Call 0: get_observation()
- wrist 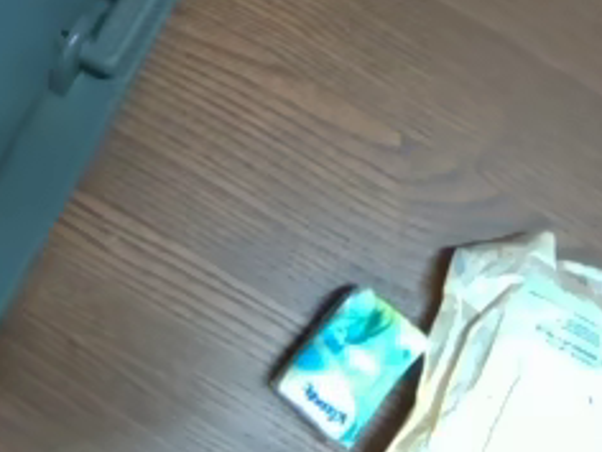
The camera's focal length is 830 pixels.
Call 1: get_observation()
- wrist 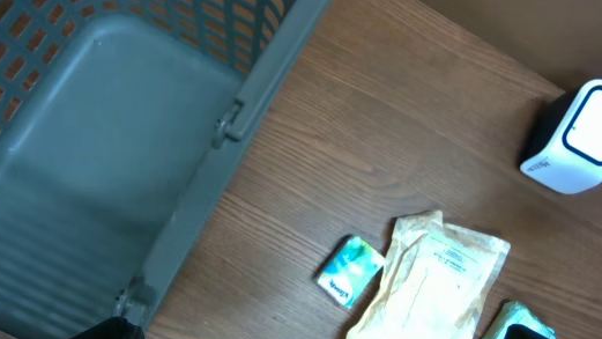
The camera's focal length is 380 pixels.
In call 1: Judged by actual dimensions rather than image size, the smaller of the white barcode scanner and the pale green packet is the pale green packet.
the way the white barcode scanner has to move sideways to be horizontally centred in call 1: left.
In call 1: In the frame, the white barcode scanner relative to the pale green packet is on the right.
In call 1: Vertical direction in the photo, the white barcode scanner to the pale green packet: down.
